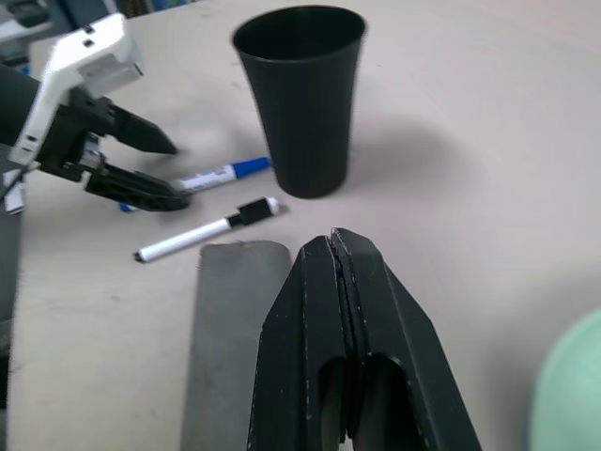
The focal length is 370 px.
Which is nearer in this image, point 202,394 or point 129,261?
point 202,394

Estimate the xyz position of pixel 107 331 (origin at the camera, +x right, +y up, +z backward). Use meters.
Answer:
(-0.116, -0.066, -0.230)

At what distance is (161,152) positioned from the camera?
1.085ft

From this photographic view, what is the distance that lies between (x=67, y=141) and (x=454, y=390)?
26.4 cm

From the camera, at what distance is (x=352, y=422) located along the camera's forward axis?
66 millimetres

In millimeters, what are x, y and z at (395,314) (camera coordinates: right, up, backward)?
(18, -15, -64)

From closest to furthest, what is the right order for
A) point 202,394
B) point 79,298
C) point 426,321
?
point 426,321
point 202,394
point 79,298

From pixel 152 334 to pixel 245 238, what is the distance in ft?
0.29

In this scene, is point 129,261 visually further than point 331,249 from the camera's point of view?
Yes

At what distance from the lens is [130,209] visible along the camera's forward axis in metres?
0.29

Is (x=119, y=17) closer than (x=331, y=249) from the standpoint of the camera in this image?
No

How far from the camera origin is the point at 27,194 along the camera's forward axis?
1.082 ft

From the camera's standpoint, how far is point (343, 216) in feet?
0.89

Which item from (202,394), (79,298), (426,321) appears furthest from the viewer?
(79,298)

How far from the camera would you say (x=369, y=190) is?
0.28m

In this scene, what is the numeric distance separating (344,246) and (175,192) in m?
0.23

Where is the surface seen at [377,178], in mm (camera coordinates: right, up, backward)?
(67, 37, -291)

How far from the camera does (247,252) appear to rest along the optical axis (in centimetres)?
22.3

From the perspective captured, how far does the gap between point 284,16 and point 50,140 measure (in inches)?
6.75

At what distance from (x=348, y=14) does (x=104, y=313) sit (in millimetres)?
245

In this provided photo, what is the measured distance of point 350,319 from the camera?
0.216 ft

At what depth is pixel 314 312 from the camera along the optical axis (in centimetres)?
6.4
